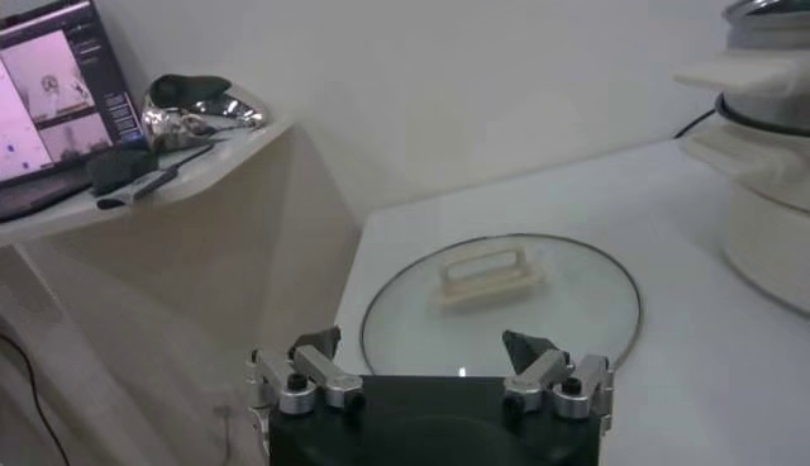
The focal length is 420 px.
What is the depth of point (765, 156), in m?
0.284
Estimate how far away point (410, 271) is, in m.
0.538
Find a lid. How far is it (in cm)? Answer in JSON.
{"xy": [538, 285], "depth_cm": 44.6}
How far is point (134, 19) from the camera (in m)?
0.649
